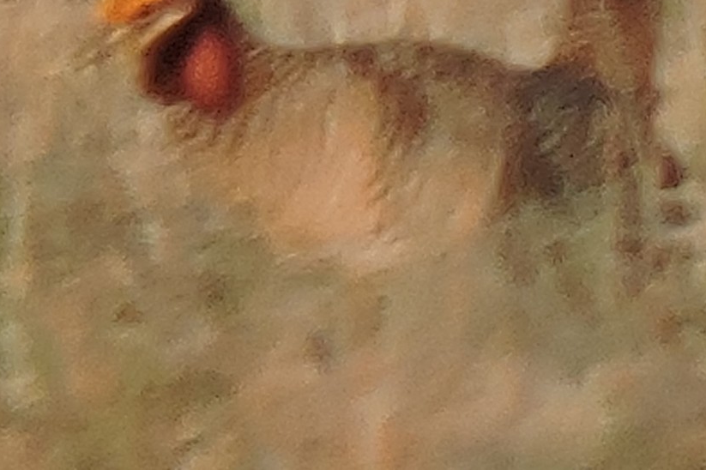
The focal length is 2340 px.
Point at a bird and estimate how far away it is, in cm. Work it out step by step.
Pixel: (361, 114)
Endpoints: (102, 23), (637, 196)
Size in pixels = √((637 − 102)² + (196 − 23)²) = 562 px
Real size ≈ 31.0 cm
Depth = focal length × real size / size in pixels = 2340 × 31.0 / 562 = 129.1 cm
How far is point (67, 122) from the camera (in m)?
1.301
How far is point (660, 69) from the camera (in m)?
1.291
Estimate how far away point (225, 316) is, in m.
1.278
